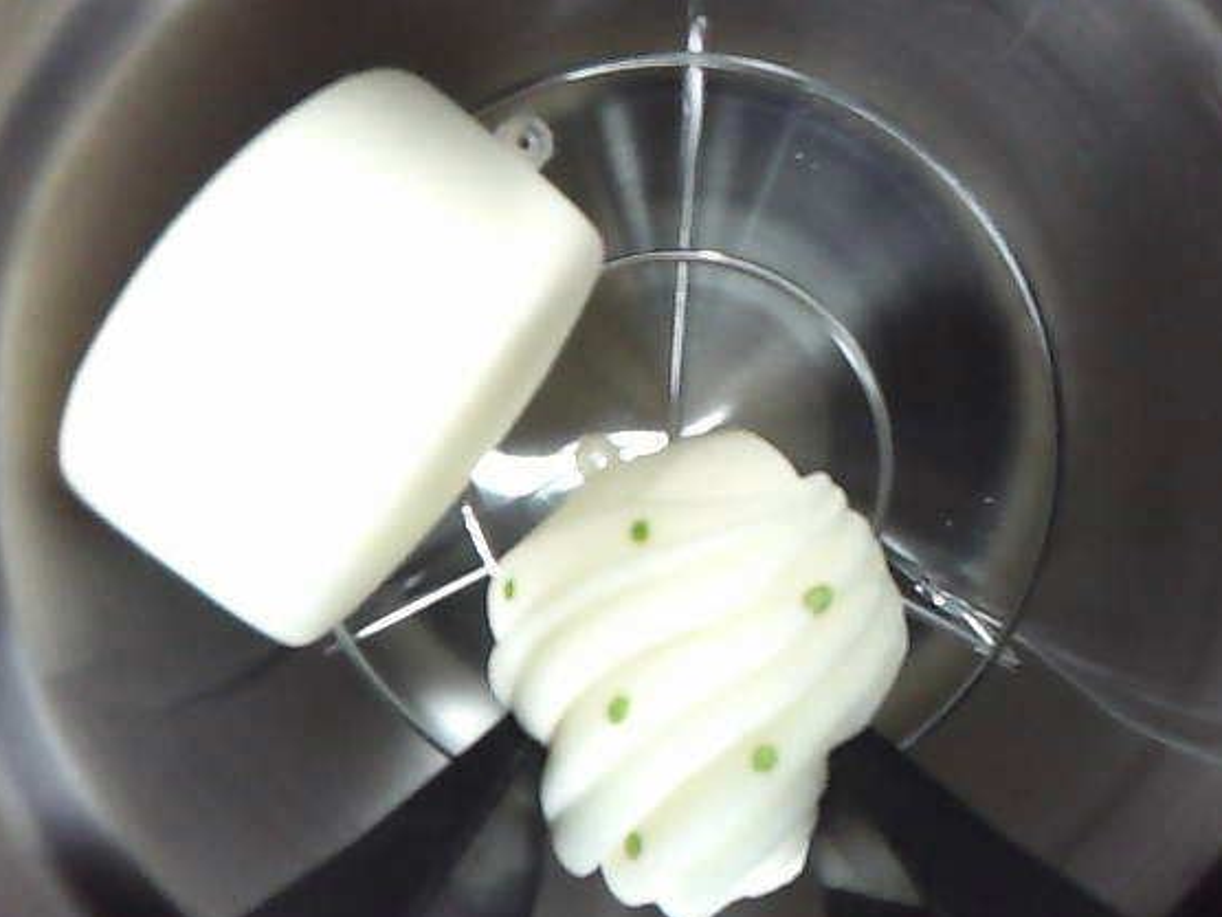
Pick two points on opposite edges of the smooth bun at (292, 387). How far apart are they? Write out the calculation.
Real span ~ 5.7 cm
Opposite edges: (161, 562), (487, 131)
Span in pixels = sqrt((487 - 161)**2 + (562 - 131)**2) = 540 px
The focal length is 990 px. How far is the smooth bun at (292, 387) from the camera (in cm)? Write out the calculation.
Distance = focal length * real span / span in pixels = 990 * 5.7 / 540 = 10.4 cm
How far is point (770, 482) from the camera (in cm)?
11.0
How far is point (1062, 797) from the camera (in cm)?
14.2
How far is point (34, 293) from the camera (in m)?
0.10
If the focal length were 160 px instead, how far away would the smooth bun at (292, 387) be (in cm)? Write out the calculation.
Distance = focal length * real span / span in pixels = 160 * 5.7 / 540 = 1.7 cm
